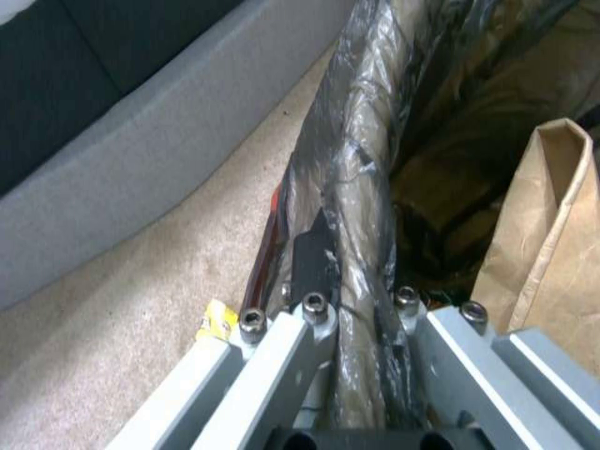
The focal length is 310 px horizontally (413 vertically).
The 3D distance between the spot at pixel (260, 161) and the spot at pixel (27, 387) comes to 53.5 cm.
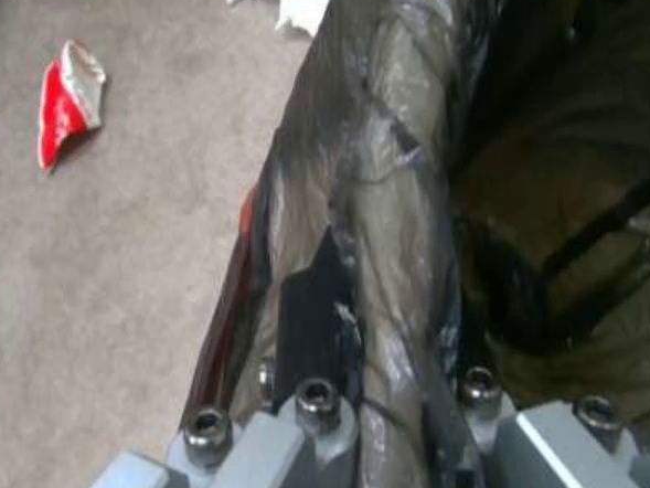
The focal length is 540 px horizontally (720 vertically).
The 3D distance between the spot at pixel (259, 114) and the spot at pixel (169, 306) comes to 24.4 cm.
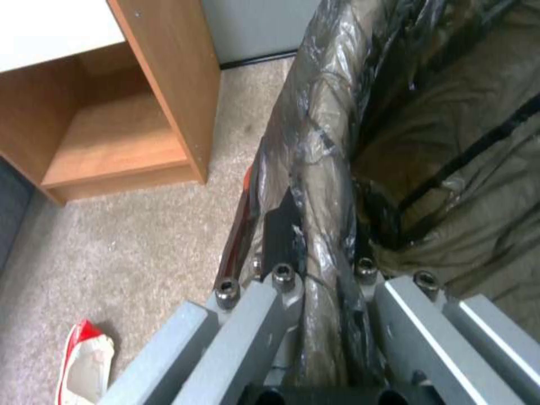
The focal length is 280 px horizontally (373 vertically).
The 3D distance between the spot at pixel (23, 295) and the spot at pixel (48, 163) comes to 22.9 cm.
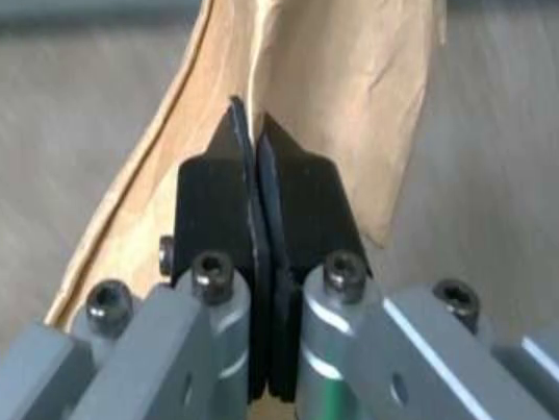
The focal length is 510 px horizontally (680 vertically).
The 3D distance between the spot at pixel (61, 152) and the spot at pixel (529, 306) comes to 43.6 cm.
